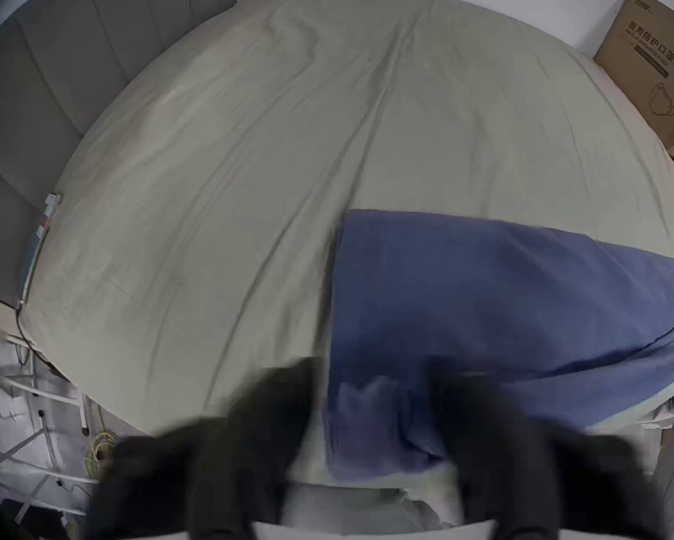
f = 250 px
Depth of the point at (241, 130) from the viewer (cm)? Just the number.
21.3

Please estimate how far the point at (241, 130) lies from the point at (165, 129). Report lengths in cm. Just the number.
12.0

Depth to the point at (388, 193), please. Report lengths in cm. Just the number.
17.9

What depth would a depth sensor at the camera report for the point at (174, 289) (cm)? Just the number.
16.6

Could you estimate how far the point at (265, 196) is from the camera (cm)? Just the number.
18.4

